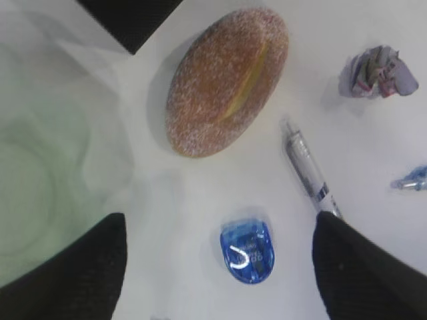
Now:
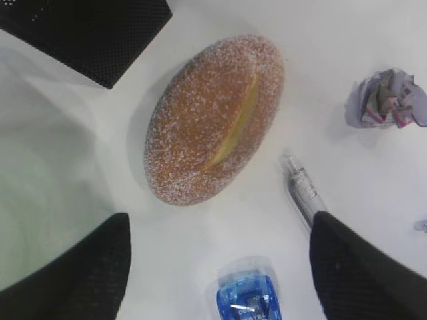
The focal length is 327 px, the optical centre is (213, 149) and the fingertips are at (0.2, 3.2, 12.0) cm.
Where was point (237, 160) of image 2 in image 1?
[245, 114]
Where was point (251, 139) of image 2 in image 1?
[258, 96]
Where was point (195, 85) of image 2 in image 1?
[213, 47]
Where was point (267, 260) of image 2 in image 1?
[264, 209]
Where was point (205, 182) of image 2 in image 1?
[217, 133]
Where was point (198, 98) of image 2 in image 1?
[216, 58]
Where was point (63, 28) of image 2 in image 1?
out of view
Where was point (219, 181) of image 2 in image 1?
[229, 132]
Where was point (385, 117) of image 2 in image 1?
[372, 86]
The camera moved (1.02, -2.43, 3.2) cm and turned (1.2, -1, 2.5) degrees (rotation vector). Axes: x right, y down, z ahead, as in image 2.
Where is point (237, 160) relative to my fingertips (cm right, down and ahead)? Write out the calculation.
In image 1: (245, 114)
Lens distortion: small
Corrected for the turn = (245, 114) rotated by (-1.2, 1, -2.5) degrees = (249, 119)
Shift in y = 119 - 160 = -41 px
Pixels from centre = 119 - 149 = -30 px
Depth = (focal length * move down - pixels from centre * move ahead) / shift = (327 * (-2.43) - (-30) * 3.2) / (-41) = (-794.61 - (-96)) / (-41) = -698.61 / (-41) = 17.0 cm
Right of the camera = (x - centre x) * depth / focal length = (237 - 213) * 17.0 / 327 = 1.2 cm
Down from the camera = (y - centre y) * depth / focal length = (160 - 149) * 17.0 / 327 = 0.6 cm
Offset = (right, down, depth) - fingertips = (1.2, 0.6, 17.0) - (0.2, 3.2, 12.0) = (1.0, -2.6, 5.0) cm
Between the fingers? no
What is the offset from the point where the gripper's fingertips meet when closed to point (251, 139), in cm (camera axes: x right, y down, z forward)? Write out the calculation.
In image 1: (258, 96)
Lens distortion: small
Corrected for the turn = (258, 96) rotated by (-1.2, 1, -2.5) degrees = (261, 101)
Shift in y = 101 - 139 = -38 px
Pixels from centre = 101 - 149 = -48 px
Depth = (focal length * move down - pixels from centre * move ahead) / shift = (327 * (-2.43) - (-48) * 3.2) / (-38) = (-794.61 - (-153.6)) / (-38) = -641.01 / (-38) = 16.9 cm
Right of the camera = (x - centre x) * depth / focal length = (251 - 213) * 16.9 / 327 = 2.0 cm
Down from the camera = (y - centre y) * depth / focal length = (139 - 149) * 16.9 / 327 = -0.5 cm
Offset = (right, down, depth) - fingertips = (2.0, -0.5, 16.9) - (0.2, 3.2, 12.0) = (1.8, -3.7, 4.9) cm
Between the fingers? no
